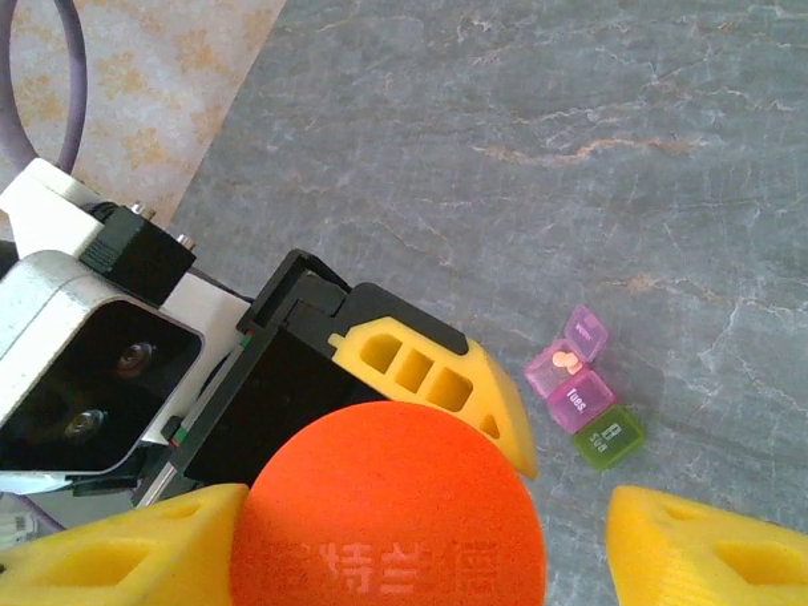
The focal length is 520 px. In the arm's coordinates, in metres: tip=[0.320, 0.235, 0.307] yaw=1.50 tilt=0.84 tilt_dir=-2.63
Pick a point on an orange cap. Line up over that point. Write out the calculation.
Orange cap: at (386, 525)
Spot straight below the gripper: (432, 510)
Offset right in the image: about 0.001 m
Offset up in the image: about -0.001 m
Image right, in the arm's axes = (cos(yaw), sin(yaw)) = (cos(1.50), sin(1.50)) = (0.071, 0.997)
Image up, in the arm's axes = (-sin(yaw), cos(yaw)) = (-0.997, 0.071)
Move = offset right * image right + offset up * image up = 0.001 * (0.071, 0.997) + (-0.001) * (-0.997, 0.071) = (0.001, 0.001) m
Goal = tip + move = (0.320, 0.235) + (0.001, 0.001) = (0.321, 0.236) m
Length of the move = sqrt(0.001^2 + 0.001^2) = 0.001 m
Lined up already (within 0.02 m)? 0.001 < 0.02, so yes
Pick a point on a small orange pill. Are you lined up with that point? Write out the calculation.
Small orange pill: at (564, 360)
Spot straight below the gripper: (432, 510)
Offset right in the image: about -0.058 m (measured in the arm's xy plane; from this camera angle, the point appears right of the landing spot)
Offset up in the image: about 0.061 m
Image right, in the arm's axes = (cos(yaw), sin(yaw)) = (cos(1.50), sin(1.50)) = (0.071, 0.997)
Image up, in the arm's axes = (-sin(yaw), cos(yaw)) = (-0.997, 0.071)
Move = offset right * image right + offset up * image up = -0.058 * (0.071, 0.997) + 0.061 * (-0.997, 0.071) = (-0.065, -0.053) m
Goal = tip + move = (0.320, 0.235) + (-0.065, -0.053) = (0.255, 0.182) m
Length of the move = sqrt((-0.065)^2 + (-0.053)^2) = 0.084 m
Lined up (within 0.02 m)? 0.084 >= 0.02, so no
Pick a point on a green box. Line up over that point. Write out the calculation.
Green box: at (607, 435)
Spot straight below the gripper: (432, 510)
Offset right in the image: about -0.029 m (measured in the arm's xy plane; from this camera angle, the point appears right of the landing spot)
Offset up in the image: about 0.010 m
Image right, in the arm's axes = (cos(yaw), sin(yaw)) = (cos(1.50), sin(1.50)) = (0.071, 0.997)
Image up, in the arm's axes = (-sin(yaw), cos(yaw)) = (-0.997, 0.071)
Move = offset right * image right + offset up * image up = -0.029 * (0.071, 0.997) + 0.010 * (-0.997, 0.071) = (-0.012, -0.028) m
Goal = tip + move = (0.320, 0.235) + (-0.012, -0.028) = (0.308, 0.207) m
Length of the move = sqrt((-0.012)^2 + (-0.028)^2) = 0.030 m
Lined up already (within 0.02 m)? 0.030 >= 0.02, so no
